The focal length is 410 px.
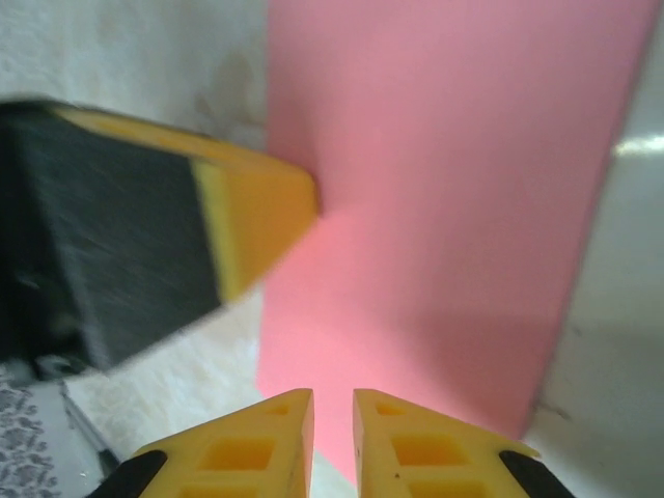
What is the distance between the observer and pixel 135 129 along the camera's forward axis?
0.10 metres

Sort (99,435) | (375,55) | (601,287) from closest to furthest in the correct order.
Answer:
1. (601,287)
2. (375,55)
3. (99,435)

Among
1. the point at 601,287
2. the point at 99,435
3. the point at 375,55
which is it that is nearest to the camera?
the point at 601,287

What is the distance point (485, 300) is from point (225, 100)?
0.358ft

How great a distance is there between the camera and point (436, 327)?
101mm

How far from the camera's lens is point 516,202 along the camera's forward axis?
81 millimetres

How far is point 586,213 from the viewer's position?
0.238ft

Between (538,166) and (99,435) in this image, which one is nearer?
(538,166)

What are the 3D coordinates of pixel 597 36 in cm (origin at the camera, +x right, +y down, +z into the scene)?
(4.3, -3.6, 6.6)

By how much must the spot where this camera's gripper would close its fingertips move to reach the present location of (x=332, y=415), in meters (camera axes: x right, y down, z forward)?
(-0.001, 0.020, 0.045)

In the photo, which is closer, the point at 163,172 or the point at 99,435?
the point at 163,172

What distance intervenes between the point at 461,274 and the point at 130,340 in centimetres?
7.5

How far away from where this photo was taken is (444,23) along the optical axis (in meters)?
0.08

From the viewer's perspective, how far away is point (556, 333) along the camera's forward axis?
81 millimetres

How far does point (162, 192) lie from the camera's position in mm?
83

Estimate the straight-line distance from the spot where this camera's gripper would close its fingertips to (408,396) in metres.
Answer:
0.03

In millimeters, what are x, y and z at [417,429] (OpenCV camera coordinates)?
(15, 30, 70)

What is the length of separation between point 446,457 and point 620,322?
3.9 cm

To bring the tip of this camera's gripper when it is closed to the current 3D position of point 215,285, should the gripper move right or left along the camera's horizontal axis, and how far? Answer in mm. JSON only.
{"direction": "left", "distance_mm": 27}

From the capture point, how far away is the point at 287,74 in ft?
0.39

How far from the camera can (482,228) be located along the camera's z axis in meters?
0.09

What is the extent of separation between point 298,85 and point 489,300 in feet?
0.26

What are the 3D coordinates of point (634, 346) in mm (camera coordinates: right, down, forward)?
(54, 16, 72)

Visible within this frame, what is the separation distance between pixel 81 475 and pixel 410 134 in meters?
0.76

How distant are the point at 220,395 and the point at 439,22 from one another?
18.3 cm

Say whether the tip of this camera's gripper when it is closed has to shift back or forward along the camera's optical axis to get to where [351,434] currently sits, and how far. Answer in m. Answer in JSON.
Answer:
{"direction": "forward", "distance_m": 0.040}

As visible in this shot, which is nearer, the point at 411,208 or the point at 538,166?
the point at 538,166
